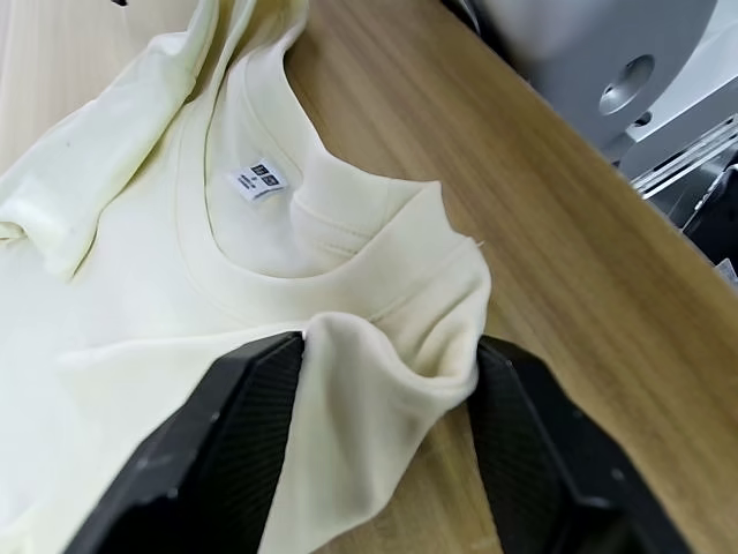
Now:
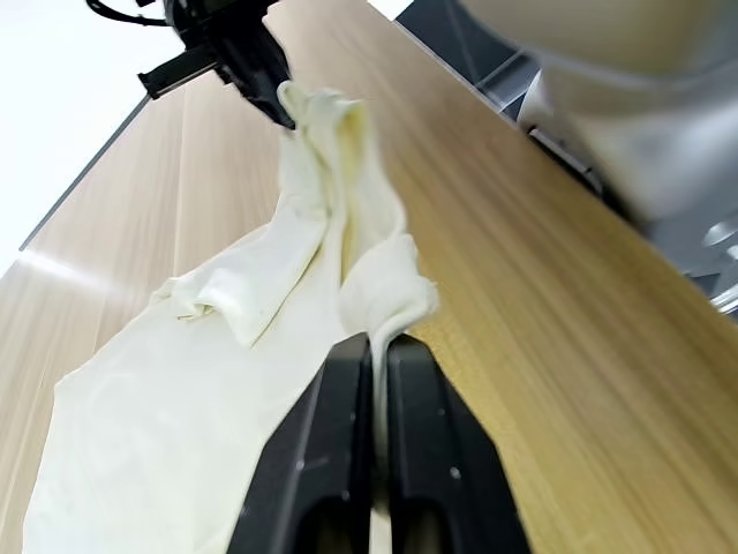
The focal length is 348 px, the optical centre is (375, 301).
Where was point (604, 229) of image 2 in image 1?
[478, 73]
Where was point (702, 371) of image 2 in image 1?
[573, 238]
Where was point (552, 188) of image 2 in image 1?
[423, 27]
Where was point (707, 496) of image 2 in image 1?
[570, 390]
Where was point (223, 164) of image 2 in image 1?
[48, 46]
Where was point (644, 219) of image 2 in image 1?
[528, 59]
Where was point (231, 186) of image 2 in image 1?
[54, 72]
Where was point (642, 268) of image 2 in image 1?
[516, 118]
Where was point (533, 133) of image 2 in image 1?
out of view
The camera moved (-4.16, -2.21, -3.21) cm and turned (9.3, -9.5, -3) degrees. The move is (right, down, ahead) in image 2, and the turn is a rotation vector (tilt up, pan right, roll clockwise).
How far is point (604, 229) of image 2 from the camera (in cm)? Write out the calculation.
Match in image 1: (478, 73)
Lens distortion: small
Corrected for the turn = (478, 73) rotated by (-9.3, 9.5, 3) degrees = (543, 142)
Disparity in y = 142 − 229 = -87 px
Pixels from centre = 142 − 301 = -159 px
Depth = (focal length × move down − pixels from centre × move ahead) ÷ disparity = (348 × (-2.21) − (-159) × (-3.21)) ÷ (-87) = (-769.08 − 510.39) ÷ (-87) = -1279.47 ÷ (-87) = 14.7 cm
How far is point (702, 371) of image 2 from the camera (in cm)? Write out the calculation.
Match in image 1: (573, 238)
Lens distortion: small
Corrected for the turn = (573, 238) rotated by (-9.3, 9.5, 3) degrees = (656, 304)
Disparity in y = 304 − 371 = -67 px
Pixels from centre = 304 − 301 = 3 px
Depth = (focal length × move down − pixels from centre × move ahead) ÷ disparity = (348 × (-2.21) − 3 × (-3.21)) ÷ (-67) = (-769.08 − (-9.63)) ÷ (-67) = -759.45 ÷ (-67) = 11.3 cm
